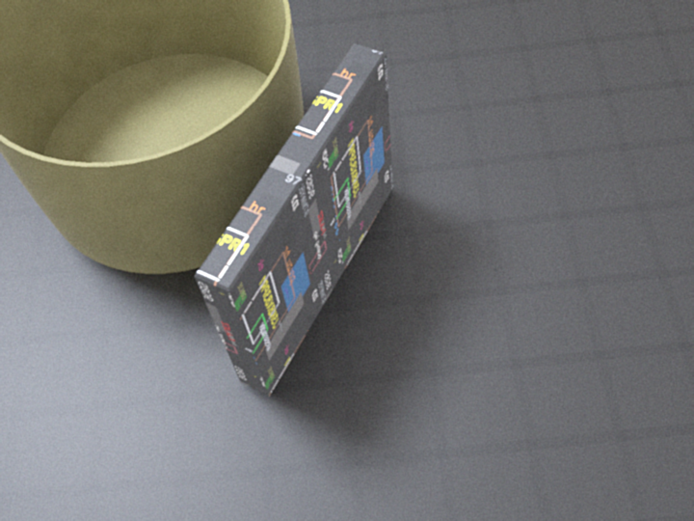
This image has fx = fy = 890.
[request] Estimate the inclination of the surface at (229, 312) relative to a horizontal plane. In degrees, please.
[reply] Approximately 90°.
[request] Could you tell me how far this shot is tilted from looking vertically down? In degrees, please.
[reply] Approximately 32°.
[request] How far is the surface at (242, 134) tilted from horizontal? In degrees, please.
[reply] Approximately 90°.
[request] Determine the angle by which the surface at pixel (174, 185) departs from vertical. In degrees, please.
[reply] Approximately 1°.
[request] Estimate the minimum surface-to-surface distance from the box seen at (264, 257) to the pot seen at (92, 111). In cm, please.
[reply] Approximately 2.2 cm.
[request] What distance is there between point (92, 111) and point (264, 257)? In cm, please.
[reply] Approximately 17.2 cm.
